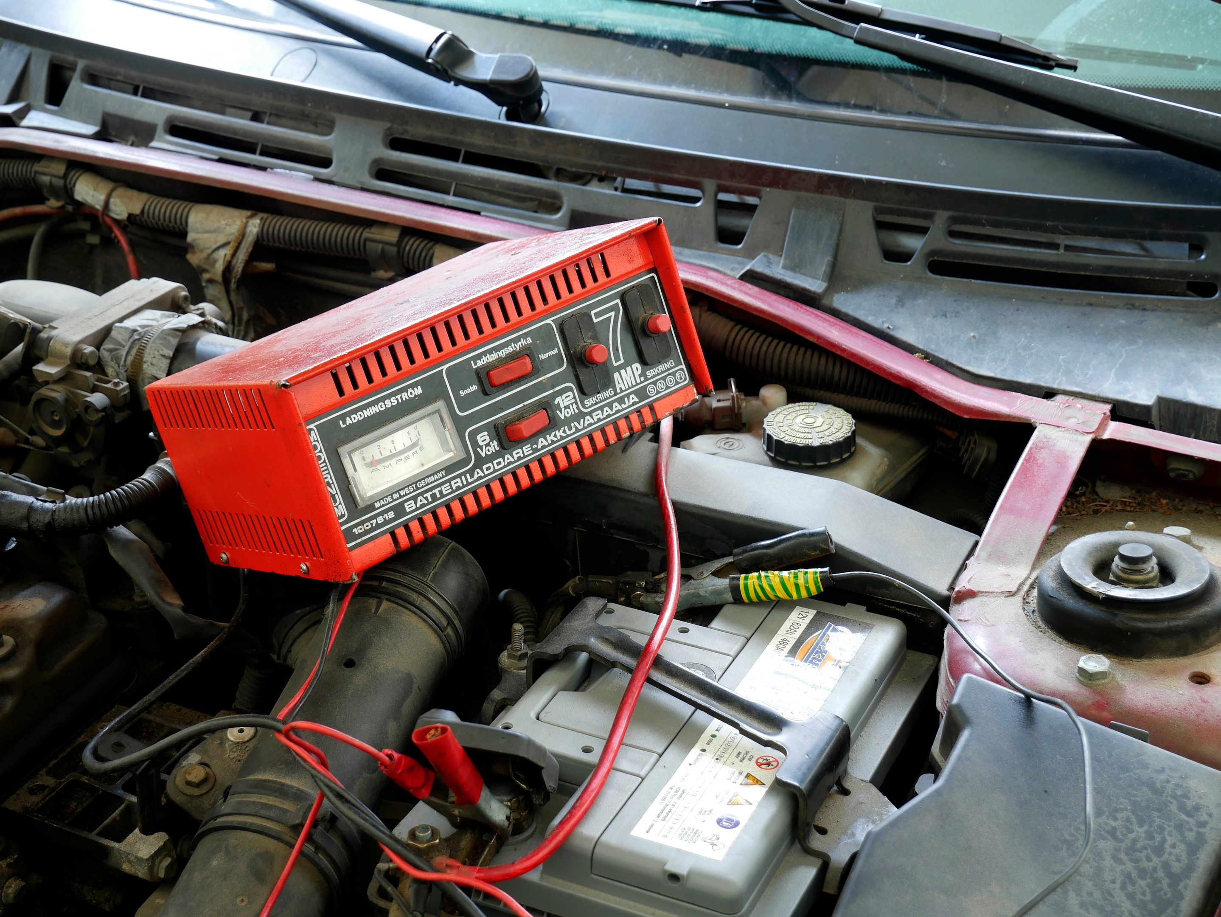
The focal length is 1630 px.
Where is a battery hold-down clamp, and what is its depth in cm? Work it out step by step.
Pixel: (722, 704)
Edges: (560, 623), (841, 779)
Size in the image = √((841 − 560)² + (779 − 623)²) = 321 px
Physical size ≈ 13.9 cm
Depth = focal length × physical size ÷ size in the image = 1630 × 13.9 ÷ 321 = 70.6 cm
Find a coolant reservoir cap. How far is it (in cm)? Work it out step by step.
Pixel: (809, 434)
Edges: (763, 434), (855, 435)
Size in the image = √((855 − 763)² + (435 − 434)²) = 92 px
Physical size ≈ 4.9 cm
Depth = focal length × physical size ÷ size in the image = 1630 × 4.9 ÷ 92 = 86.8 cm
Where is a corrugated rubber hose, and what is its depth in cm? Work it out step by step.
Pixel: (816, 374)
Edges: (691, 315), (960, 428)
Size in the image = √((960 − 691)² + (428 − 315)²) = 292 px
Physical size ≈ 16.7 cm
Depth = focal length × physical size ÷ size in the image = 1630 × 16.7 ÷ 292 = 93.2 cm
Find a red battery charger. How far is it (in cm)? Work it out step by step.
Pixel: (431, 400)
Edges: (187, 493), (685, 298)
Size in the image = √((685 − 187)² + (493 − 298)²) = 535 px
Physical size ≈ 24.7 cm
Depth = focal length × physical size ÷ size in the image = 1630 × 24.7 ÷ 535 = 75.3 cm
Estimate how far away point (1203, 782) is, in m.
0.652
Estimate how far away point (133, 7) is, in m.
1.181
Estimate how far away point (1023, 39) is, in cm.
92.6
